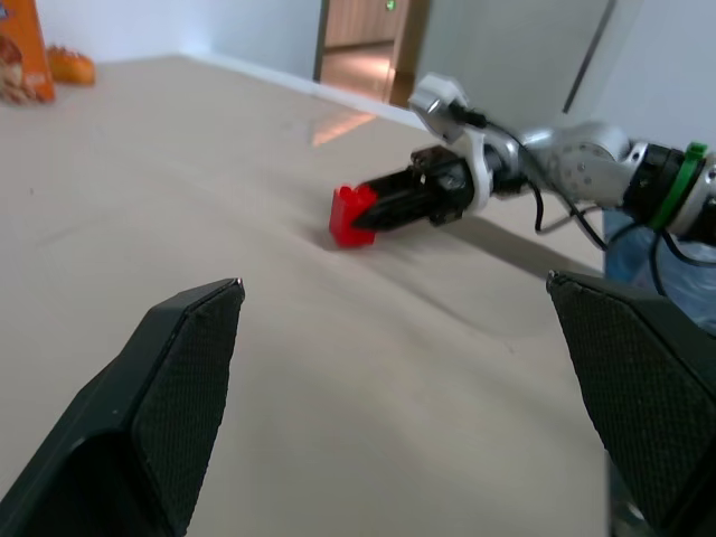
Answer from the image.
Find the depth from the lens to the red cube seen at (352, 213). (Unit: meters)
0.347 m.
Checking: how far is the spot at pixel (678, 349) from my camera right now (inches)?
2.5 in.
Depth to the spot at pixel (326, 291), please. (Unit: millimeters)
316 mm.
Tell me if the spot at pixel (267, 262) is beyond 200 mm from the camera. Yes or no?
Yes.
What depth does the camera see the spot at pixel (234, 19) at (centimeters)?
90.0 cm.
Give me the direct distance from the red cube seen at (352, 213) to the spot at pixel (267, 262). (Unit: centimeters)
7.6 cm.
